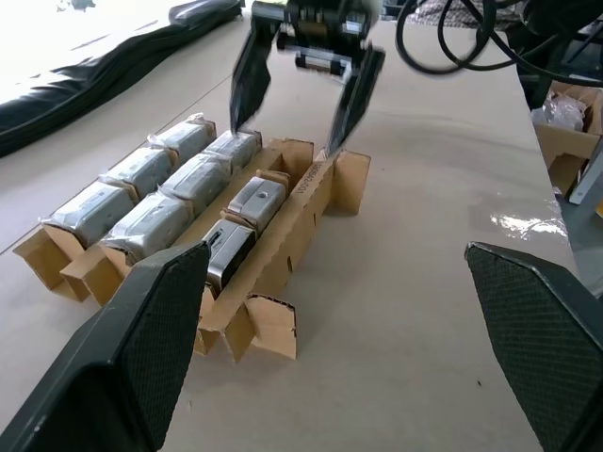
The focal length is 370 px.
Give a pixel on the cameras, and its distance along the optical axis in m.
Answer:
(243, 214), 0.219 m

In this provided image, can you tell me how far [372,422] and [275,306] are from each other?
70 millimetres

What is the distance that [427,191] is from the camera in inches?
12.05

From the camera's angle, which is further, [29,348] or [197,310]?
[29,348]

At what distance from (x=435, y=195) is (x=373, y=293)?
120mm

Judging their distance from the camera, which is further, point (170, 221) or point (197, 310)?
point (170, 221)

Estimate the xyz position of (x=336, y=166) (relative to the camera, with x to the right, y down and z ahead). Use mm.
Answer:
(25, -46, 271)

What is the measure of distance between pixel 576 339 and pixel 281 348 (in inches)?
5.96

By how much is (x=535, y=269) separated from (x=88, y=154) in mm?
381

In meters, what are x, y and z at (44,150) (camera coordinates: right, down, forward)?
(-0.250, -0.077, 0.357)

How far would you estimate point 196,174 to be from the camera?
248 mm

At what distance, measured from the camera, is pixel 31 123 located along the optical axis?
36.3 centimetres

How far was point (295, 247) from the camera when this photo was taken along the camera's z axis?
9.08 inches

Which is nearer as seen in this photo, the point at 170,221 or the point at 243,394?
the point at 243,394

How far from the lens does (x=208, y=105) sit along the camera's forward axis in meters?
0.42

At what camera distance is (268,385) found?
18.4 centimetres

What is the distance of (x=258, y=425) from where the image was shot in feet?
0.56

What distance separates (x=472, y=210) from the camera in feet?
0.95
